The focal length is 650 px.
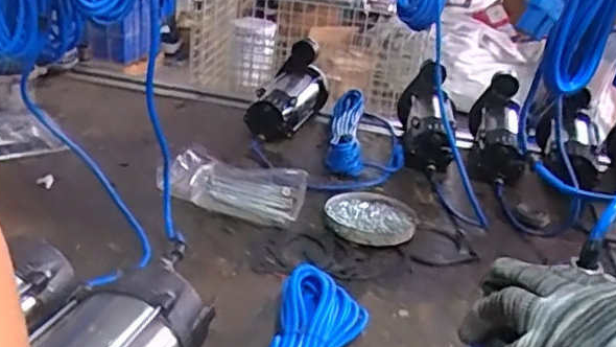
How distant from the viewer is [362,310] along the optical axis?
79.2cm

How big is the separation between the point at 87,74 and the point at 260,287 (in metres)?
0.790

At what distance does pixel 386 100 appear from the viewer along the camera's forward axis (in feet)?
9.649

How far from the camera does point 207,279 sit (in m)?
0.862

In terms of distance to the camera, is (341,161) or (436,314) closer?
(436,314)

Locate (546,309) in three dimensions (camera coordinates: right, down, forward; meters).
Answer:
(0.135, 0.077, 0.369)

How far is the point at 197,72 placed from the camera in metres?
2.566

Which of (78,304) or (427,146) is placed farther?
(427,146)

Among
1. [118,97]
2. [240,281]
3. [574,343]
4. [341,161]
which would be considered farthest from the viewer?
[118,97]

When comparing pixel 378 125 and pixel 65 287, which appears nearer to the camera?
pixel 65 287

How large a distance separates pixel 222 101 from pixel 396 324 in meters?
0.788

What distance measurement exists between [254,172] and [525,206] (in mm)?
445

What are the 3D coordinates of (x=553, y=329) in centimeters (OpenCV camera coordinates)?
(13.5, 8.6, 35.8)

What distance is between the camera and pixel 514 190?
3.762 feet

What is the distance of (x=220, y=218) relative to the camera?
97.2 cm

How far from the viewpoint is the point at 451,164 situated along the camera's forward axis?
1182mm

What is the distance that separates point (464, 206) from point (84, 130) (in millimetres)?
693

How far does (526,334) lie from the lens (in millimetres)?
367

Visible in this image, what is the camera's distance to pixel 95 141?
1.176 meters

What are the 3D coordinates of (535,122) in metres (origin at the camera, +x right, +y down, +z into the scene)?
(0.424, -0.095, 1.214)

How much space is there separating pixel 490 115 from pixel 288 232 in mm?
580

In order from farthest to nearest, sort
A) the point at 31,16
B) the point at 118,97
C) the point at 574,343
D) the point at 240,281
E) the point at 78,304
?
the point at 118,97
the point at 240,281
the point at 31,16
the point at 78,304
the point at 574,343

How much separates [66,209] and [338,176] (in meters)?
0.461
